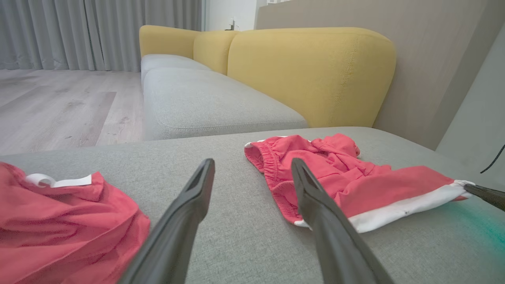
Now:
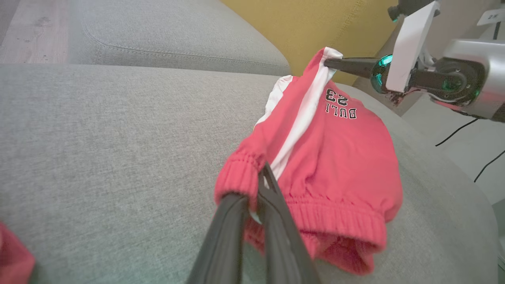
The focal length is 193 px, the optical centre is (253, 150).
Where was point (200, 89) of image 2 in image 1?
[230, 143]
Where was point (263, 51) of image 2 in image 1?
[281, 114]
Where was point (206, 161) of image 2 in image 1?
[232, 180]
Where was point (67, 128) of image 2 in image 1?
[158, 168]
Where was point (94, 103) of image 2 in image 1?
[170, 156]
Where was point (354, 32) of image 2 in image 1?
[354, 84]
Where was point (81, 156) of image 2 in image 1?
[165, 180]
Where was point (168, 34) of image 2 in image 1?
[209, 115]
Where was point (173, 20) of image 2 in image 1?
[212, 106]
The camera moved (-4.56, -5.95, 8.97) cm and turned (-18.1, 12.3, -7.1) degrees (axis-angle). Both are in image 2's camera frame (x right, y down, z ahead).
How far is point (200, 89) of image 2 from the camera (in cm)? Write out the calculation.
Match in image 1: (230, 143)
Lens distortion: small
Without the rotation = (230, 143) rotated by (18.1, -12.3, 7.1) degrees = (188, 71)
Shift in y = 71 − 89 = -18 px
Pixels from centre = 71 − 150 = -79 px
Depth = (focal length × move down − pixels from centre × move ahead) ÷ shift = (193 × (-5.95) − (-79) × 8.97) ÷ (-18) = (-1148.35 − (-708.63)) ÷ (-18) = -439.72 ÷ (-18) = 24.4 cm
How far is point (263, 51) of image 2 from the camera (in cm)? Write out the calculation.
Match in image 1: (281, 114)
Lens distortion: small
Without the rotation = (281, 114) rotated by (18.1, -12.3, 7.1) degrees = (249, 47)
Shift in x = 249 − 263 = -14 px
Pixels from centre = 249 − 253 = -4 px
Depth = (focal length × move right − pixels from centre × move ahead) ÷ shift = (193 × (-4.56) − (-4) × 8.97) ÷ (-14) = (-880.08 − (-35.88)) ÷ (-14) = -844.2 ÷ (-14) = 60.3 cm
